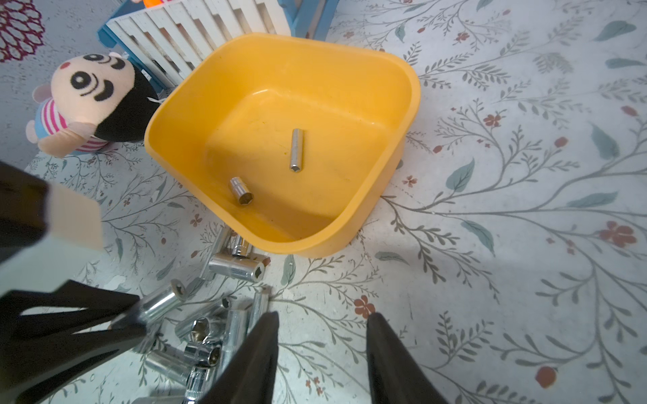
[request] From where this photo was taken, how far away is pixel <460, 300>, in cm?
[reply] 15.1 cm
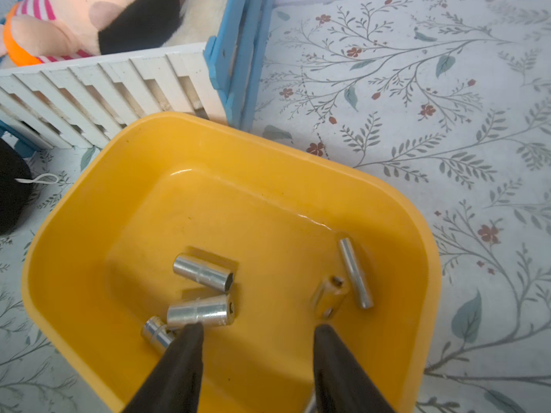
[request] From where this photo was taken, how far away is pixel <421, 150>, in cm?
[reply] 23.5 cm
